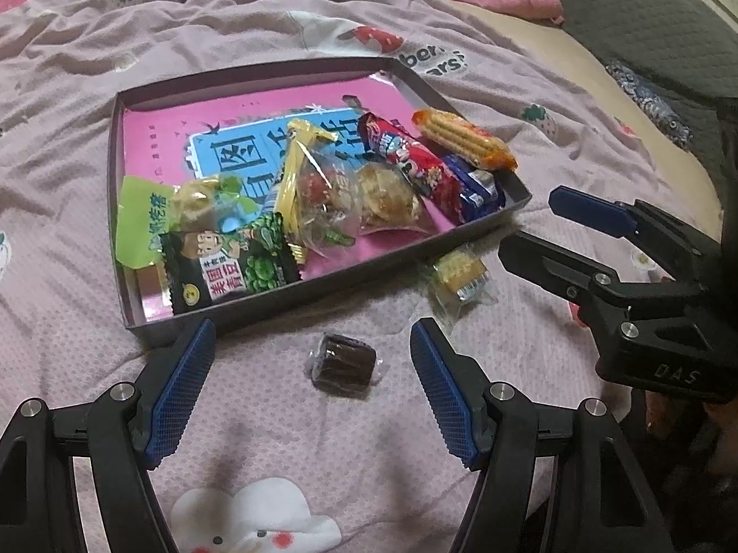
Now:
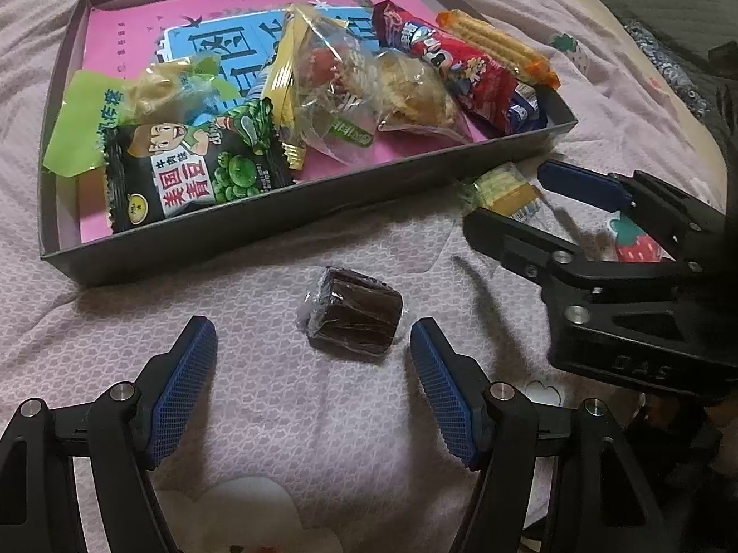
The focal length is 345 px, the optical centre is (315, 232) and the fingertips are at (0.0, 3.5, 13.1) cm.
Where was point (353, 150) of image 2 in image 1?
[342, 249]
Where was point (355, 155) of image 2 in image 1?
[343, 252]
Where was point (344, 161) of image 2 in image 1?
[335, 260]
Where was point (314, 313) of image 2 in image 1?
[316, 364]
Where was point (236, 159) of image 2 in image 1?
[259, 260]
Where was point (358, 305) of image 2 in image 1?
[345, 358]
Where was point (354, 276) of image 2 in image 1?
[342, 339]
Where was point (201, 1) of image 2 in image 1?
[217, 107]
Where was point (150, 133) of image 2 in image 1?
[197, 240]
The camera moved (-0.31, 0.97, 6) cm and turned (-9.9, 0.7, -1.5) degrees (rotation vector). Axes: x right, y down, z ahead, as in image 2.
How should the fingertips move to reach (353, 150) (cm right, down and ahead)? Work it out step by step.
In image 1: (342, 249)
Lens distortion: small
Without the rotation = (342, 249) rotated by (9.9, -0.7, 1.5) degrees = (338, 190)
Disparity in y = 190 - 150 = 40 px
Pixels from centre = 190 - 232 = -42 px
Depth = (focal length · move down - pixels from centre · move ahead) / disparity = (345 · 0.97 - (-42) · 6) / 40 = (334.65 - (-252)) / 40 = 586.65 / 40 = 14.7 cm
Right of the camera = (x - centre x) · depth / focal length = (353 - 315) · 14.7 / 345 = 1.6 cm
Down from the camera = (y - centre y) · depth / focal length = (150 - 232) · 14.7 / 345 = -3.5 cm
From the fingertips = (right, down, depth) - fingertips = (1.6, -3.5, 14.7) - (0.0, 3.5, 13.1) = (1.6, -7.0, 1.6) cm
Between the fingers? no
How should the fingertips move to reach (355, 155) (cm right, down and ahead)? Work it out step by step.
In image 1: (343, 252)
Lens distortion: small
Without the rotation = (343, 252) rotated by (9.9, -0.7, 1.5) degrees = (339, 193)
Disparity in y = 193 - 155 = 38 px
Pixels from centre = 193 - 232 = -39 px
Depth = (focal length · move down - pixels from centre · move ahead) / disparity = (345 · 0.97 - (-39) · 6) / 38 = (334.65 - (-234)) / 38 = 568.65 / 38 = 15.0 cm
Right of the camera = (x - centre x) · depth / focal length = (355 - 315) · 15.0 / 345 = 1.7 cm
Down from the camera = (y - centre y) · depth / focal length = (155 - 232) · 15.0 / 345 = -3.3 cm
From the fingertips = (right, down, depth) - fingertips = (1.7, -3.3, 15.0) - (0.0, 3.5, 13.1) = (1.7, -6.8, 1.9) cm
Between the fingers? no
